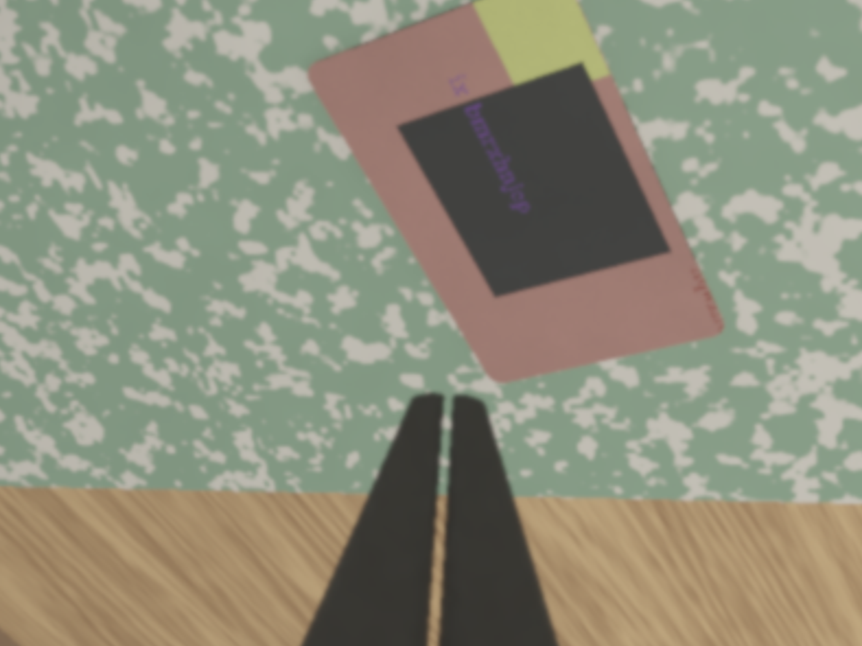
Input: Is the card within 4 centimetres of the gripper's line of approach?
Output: Yes.
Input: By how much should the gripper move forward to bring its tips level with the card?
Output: Around 9.2 centimetres.
